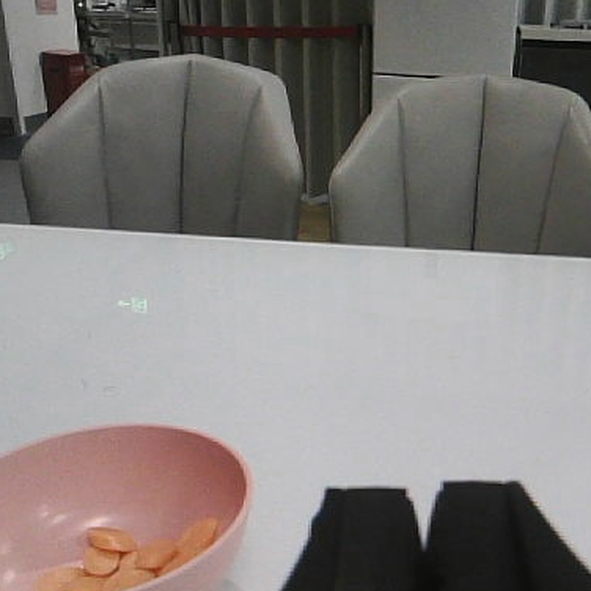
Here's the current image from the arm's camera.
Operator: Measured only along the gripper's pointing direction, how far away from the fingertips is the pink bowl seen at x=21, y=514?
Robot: Around 0.204m forward.
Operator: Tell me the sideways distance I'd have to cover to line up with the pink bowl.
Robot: Roughly 0.179m left.
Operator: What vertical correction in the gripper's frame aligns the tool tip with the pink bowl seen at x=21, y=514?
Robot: Go 0.131m down.
